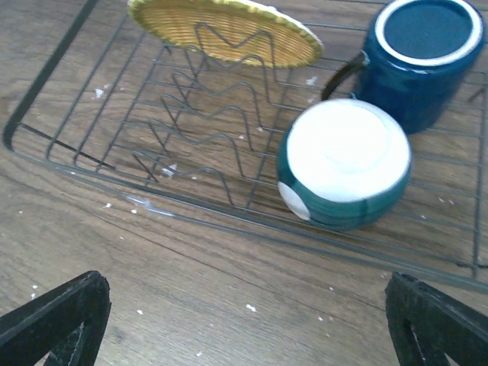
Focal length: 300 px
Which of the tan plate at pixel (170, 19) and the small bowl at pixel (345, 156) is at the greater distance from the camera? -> The tan plate.
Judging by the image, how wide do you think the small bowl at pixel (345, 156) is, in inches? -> 4.0 in.
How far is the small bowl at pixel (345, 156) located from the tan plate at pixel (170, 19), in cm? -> 20.7 cm.
